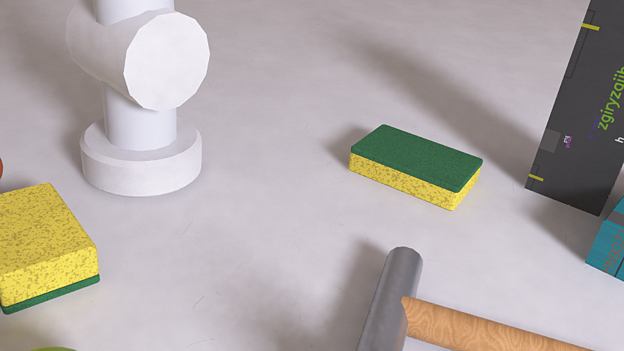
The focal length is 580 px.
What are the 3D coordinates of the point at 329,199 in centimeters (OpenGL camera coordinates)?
(1.6, -2.1, -50.8)

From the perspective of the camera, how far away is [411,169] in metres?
0.517

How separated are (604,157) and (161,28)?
38.9 centimetres

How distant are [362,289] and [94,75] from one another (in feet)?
0.889

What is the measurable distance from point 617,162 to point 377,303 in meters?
0.280

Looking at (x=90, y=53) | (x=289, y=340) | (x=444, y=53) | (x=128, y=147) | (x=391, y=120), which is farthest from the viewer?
(x=444, y=53)

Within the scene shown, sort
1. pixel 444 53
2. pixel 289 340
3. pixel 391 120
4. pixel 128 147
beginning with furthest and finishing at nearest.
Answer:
pixel 444 53 → pixel 391 120 → pixel 128 147 → pixel 289 340

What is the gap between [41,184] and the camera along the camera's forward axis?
425 mm

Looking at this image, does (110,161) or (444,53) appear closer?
(110,161)

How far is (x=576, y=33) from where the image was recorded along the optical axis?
43.40 inches

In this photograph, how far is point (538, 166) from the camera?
21.50 inches

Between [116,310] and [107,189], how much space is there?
0.135m

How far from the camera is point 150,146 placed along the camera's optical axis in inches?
18.75

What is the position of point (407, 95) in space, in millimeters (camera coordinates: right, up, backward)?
(121, 102, -735)

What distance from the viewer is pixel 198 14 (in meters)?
0.935

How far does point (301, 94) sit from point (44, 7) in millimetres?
464

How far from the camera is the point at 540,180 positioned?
21.66 inches

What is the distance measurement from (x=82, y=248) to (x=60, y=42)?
19.16 inches

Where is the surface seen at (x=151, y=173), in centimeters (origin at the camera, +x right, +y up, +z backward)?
(-12.9, 0.2, -46.5)

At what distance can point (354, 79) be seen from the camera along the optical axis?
2.512ft

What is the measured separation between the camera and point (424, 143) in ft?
1.857
